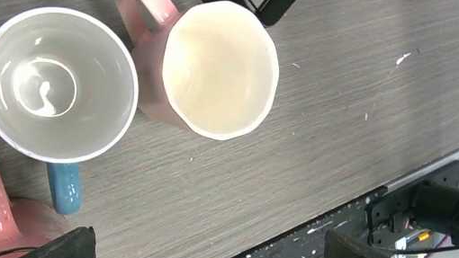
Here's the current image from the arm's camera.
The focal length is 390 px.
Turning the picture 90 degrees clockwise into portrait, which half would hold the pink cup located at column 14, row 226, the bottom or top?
top
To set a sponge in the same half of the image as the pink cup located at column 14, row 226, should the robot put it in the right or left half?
left
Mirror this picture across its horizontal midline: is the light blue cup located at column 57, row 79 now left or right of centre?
left
